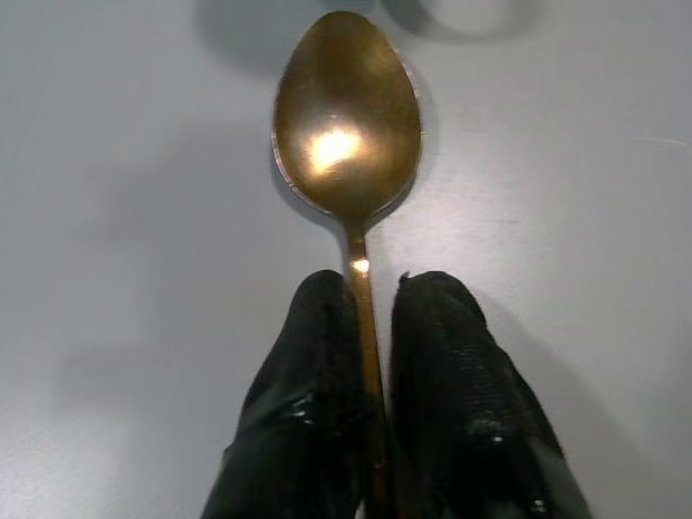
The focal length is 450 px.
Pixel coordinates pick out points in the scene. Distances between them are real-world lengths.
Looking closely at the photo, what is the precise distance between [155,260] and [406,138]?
0.229 feet

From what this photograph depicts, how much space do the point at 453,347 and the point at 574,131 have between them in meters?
0.08

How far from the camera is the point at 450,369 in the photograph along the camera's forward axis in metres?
0.07

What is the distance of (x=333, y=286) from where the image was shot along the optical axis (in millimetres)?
88

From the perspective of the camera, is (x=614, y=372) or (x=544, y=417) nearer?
(x=544, y=417)

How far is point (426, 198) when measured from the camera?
116 mm

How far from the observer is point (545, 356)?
101 millimetres

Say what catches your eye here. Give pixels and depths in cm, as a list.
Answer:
- gold spoon (349, 128): 11.2 cm

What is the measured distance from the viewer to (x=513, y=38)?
13.0 cm

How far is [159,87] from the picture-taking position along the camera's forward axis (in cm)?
13.2

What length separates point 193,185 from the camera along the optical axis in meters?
0.12

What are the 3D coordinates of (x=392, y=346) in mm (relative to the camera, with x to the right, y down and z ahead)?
(9, 17, 92)

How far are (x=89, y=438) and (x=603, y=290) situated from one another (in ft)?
0.39

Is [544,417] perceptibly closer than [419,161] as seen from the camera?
Yes

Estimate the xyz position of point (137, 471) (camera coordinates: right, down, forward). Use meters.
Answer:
(-0.045, 0.045, 0.098)

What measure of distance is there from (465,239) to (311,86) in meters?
0.05

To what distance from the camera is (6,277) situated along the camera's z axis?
116 mm
